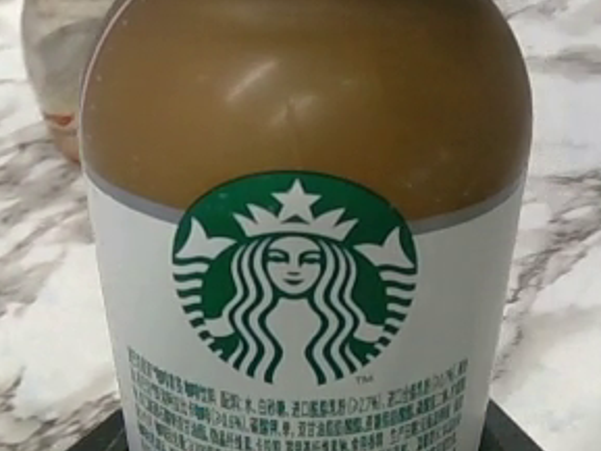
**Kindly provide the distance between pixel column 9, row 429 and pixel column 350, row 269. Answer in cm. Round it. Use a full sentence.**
The straight-line distance between pixel column 9, row 429 and pixel column 350, row 269 is 35 cm.

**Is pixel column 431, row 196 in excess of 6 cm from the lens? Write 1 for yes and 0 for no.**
1

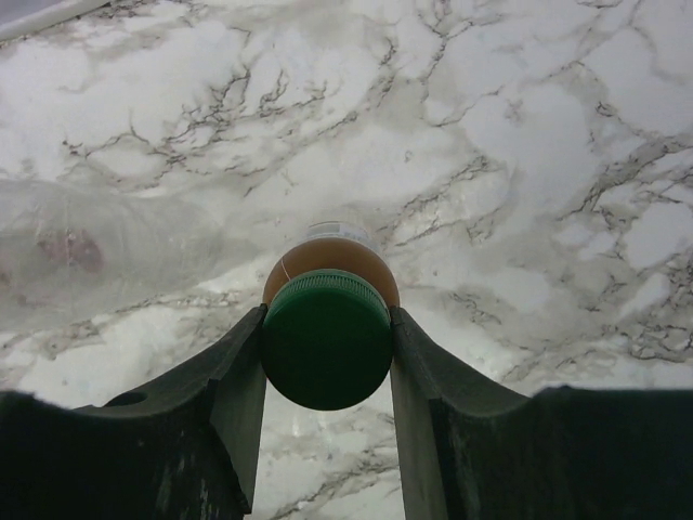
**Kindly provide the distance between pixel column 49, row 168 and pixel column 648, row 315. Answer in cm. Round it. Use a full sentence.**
The straight-line distance between pixel column 49, row 168 and pixel column 648, row 315 is 45 cm.

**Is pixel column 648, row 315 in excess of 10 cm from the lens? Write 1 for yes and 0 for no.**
1

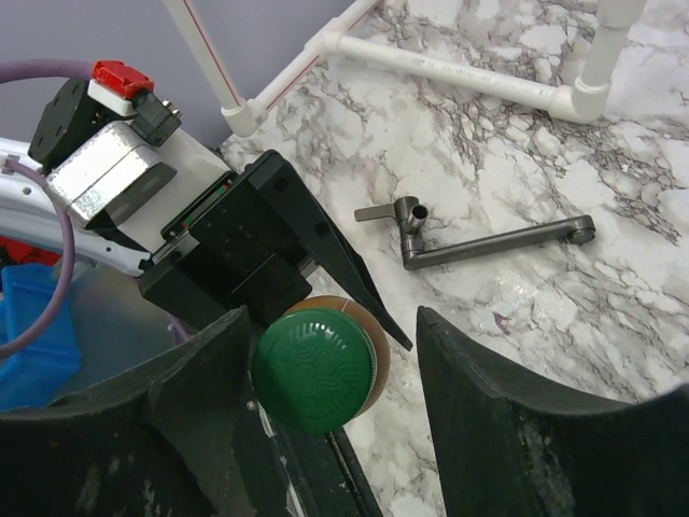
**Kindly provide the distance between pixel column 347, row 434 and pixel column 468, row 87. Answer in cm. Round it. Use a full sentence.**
The straight-line distance between pixel column 347, row 434 and pixel column 468, row 87 is 43 cm.

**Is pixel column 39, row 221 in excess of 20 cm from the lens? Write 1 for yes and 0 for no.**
1

